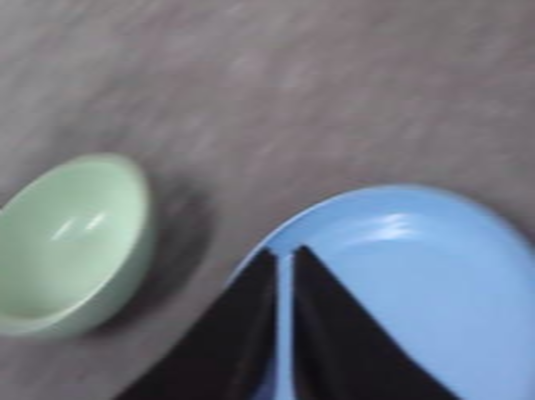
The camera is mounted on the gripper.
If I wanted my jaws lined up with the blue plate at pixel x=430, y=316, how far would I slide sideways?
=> 0.083 m right
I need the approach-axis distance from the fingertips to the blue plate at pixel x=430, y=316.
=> 0.233 m
